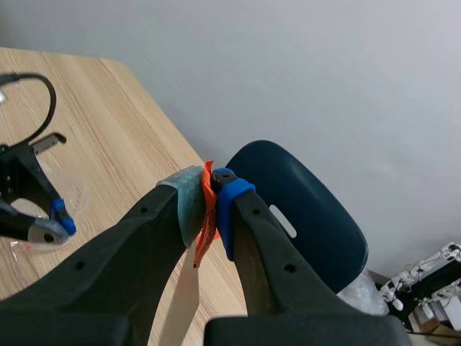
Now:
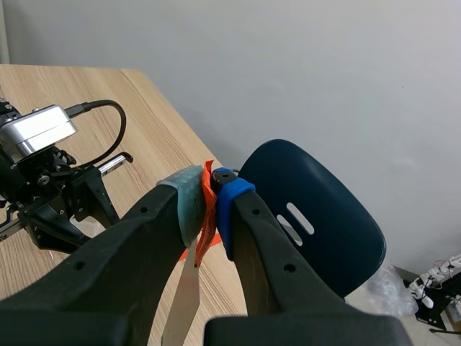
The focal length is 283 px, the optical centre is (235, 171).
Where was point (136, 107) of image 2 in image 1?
[116, 100]
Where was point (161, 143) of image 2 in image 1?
[142, 139]
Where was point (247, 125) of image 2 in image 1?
[230, 125]
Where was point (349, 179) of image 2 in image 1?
[329, 184]
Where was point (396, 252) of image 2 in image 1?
[373, 256]
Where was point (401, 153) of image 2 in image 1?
[379, 159]
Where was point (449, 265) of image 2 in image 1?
[419, 269]
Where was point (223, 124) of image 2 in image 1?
[206, 123]
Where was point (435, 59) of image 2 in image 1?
[415, 69]
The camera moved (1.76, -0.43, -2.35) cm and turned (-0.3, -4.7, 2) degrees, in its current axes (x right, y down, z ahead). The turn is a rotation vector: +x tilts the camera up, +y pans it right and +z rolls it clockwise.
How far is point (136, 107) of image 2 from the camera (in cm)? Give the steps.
Match in image 1: (116, 100)
Lens distortion: small
With the camera's turn undone = (116, 100) rotated by (0.3, 4.7, -2) degrees = (140, 104)
Shift in x = 140 - 136 = 4 px, too small to triangulate
Estimated depth ~ 77.4 cm
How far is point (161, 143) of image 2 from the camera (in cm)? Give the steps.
Match in image 1: (142, 139)
Lens distortion: small
With the camera's turn undone = (142, 139) rotated by (0.3, 4.7, -2) degrees = (166, 141)
Shift in x = 166 - 161 = 5 px, too small to triangulate
Estimated depth ~ 70.4 cm
